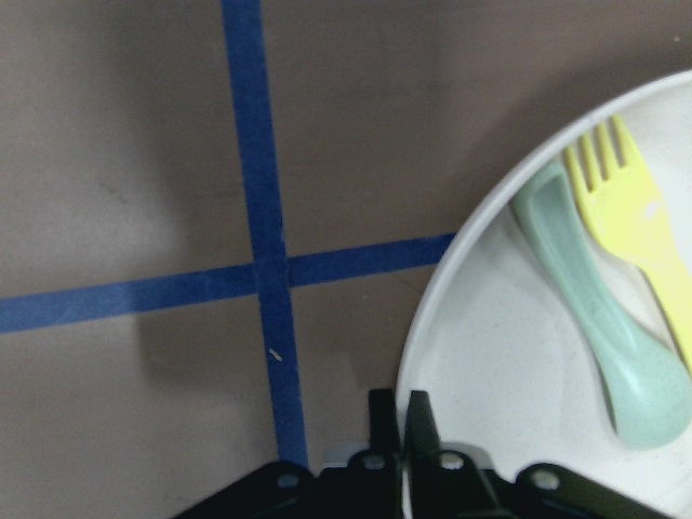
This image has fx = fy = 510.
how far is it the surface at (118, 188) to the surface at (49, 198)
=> 19 millimetres
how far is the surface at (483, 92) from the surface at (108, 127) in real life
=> 116 millimetres
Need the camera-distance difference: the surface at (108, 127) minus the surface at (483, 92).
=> -26 millimetres
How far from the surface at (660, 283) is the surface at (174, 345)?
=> 177 millimetres
